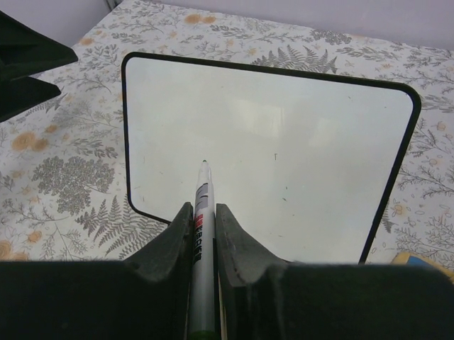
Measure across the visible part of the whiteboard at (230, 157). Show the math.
Real size ~ 29.5 cm
Edges: (126, 145), (394, 178)
Size in pixels = sqrt((394 - 126)**2 + (178 - 145)**2) = 270 px
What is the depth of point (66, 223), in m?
0.458
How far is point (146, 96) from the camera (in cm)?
34.8
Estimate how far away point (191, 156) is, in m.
0.352
